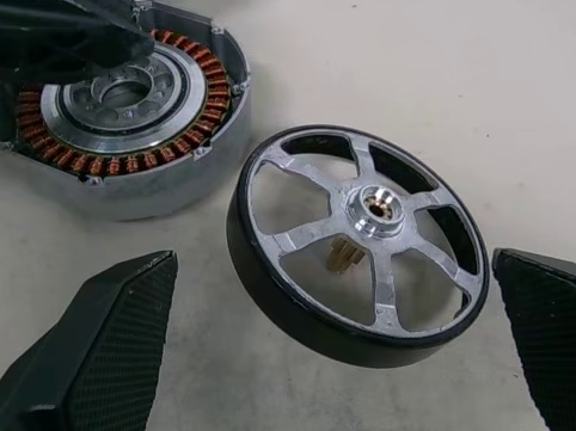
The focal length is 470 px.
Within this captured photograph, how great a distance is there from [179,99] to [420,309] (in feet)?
0.343

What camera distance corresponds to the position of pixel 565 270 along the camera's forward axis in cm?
8.0

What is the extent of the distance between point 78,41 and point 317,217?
0.291 ft

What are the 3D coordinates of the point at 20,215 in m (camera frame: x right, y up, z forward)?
(-0.090, 0.000, 0.156)

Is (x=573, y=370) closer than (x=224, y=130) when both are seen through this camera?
Yes

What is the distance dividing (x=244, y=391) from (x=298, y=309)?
35 millimetres

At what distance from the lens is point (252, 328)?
0.461ft

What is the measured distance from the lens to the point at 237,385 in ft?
0.434

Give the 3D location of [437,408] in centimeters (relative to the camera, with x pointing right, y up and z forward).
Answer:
(4.2, -5.4, 13.1)

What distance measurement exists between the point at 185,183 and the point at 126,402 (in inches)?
3.49

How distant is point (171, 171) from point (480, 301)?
9.6cm

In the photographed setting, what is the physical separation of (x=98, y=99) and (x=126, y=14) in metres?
0.032

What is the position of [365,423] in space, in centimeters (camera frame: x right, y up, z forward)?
(2.1, -5.7, 12.9)

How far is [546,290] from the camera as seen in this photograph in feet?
0.271

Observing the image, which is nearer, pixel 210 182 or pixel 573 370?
pixel 573 370

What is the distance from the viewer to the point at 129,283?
0.077m

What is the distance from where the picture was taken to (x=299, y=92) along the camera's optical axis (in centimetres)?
19.1

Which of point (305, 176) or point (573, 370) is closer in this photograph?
point (573, 370)

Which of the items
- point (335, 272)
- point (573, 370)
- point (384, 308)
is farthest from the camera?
point (335, 272)

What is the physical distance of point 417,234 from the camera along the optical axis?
133 mm

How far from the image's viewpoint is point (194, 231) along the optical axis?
157mm

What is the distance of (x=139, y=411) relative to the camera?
0.078 metres

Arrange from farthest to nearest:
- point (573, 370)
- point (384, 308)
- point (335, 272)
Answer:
point (335, 272), point (384, 308), point (573, 370)
